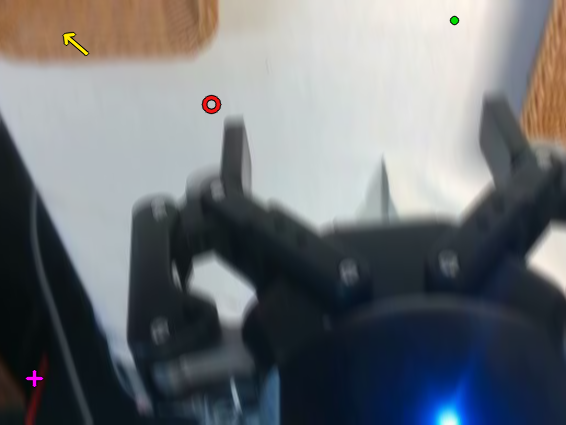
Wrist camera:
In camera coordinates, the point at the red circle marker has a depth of 25.7 inches.
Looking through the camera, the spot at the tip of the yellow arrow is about 21.3 inches away.
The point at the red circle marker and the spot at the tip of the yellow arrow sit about 6.2 inches from each other.
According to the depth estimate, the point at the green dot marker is 23.0 inches from the camera.
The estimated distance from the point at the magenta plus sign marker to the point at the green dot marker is 44.0 inches.
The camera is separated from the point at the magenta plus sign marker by 53.0 inches.
